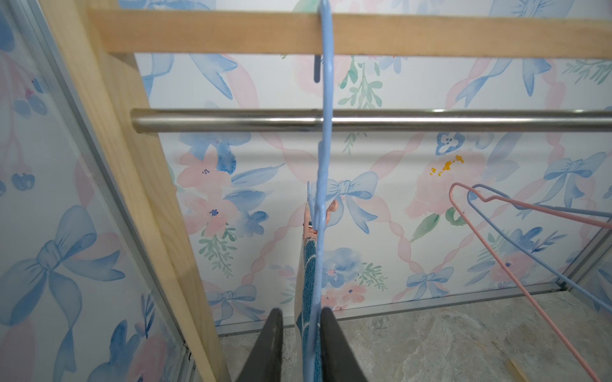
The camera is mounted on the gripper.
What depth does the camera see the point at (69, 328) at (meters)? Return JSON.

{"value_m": 0.28}

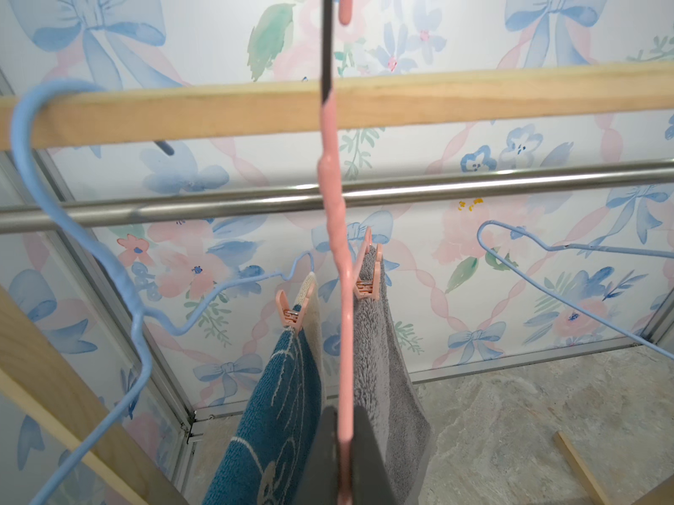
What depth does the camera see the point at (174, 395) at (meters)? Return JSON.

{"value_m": 0.59}

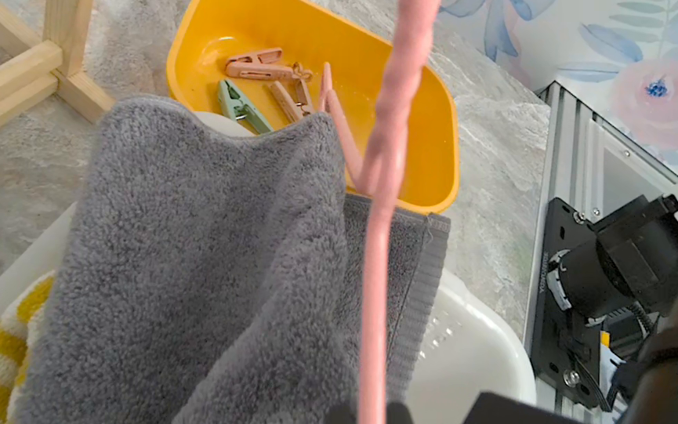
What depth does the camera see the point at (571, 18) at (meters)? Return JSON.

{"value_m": 0.66}

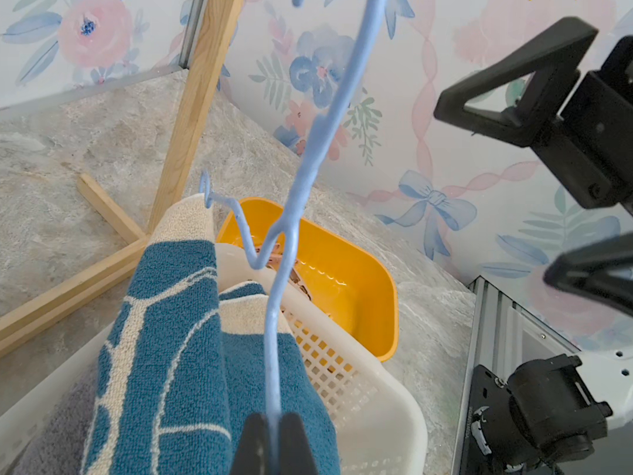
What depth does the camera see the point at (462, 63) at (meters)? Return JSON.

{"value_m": 0.64}

